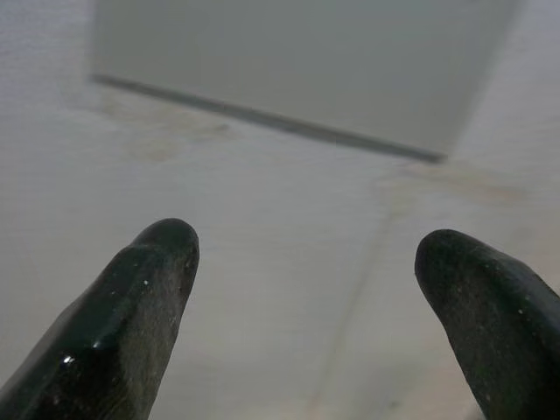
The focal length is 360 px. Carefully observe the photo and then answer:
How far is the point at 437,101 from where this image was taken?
28.5 centimetres

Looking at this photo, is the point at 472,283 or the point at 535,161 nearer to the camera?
the point at 472,283

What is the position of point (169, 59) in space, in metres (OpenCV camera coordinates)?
(-0.072, -0.096, 0.226)

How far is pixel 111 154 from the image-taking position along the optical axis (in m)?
0.251

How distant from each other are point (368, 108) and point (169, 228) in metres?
0.223

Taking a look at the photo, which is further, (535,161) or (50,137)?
(535,161)

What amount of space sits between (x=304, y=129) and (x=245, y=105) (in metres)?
0.049

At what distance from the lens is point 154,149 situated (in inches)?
10.05

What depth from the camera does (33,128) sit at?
0.764 feet

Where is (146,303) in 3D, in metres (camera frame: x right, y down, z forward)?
(-0.025, 0.017, 0.065)

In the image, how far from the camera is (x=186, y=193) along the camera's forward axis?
0.911 feet

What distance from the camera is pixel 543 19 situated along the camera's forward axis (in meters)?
0.273

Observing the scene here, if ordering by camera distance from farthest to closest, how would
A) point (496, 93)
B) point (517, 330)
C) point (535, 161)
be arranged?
1. point (535, 161)
2. point (496, 93)
3. point (517, 330)

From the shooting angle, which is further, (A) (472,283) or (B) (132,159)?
(B) (132,159)

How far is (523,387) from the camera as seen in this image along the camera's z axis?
0.201 feet

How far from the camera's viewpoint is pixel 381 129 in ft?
0.941

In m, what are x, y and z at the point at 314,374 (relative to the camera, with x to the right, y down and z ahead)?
(0.038, 0.196, 0.423)

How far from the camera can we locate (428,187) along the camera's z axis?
1.074 feet

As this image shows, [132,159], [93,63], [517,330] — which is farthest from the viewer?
[132,159]

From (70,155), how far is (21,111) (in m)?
0.037

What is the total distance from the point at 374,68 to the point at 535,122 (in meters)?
0.172

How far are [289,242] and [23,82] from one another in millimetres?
224

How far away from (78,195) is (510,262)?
272mm
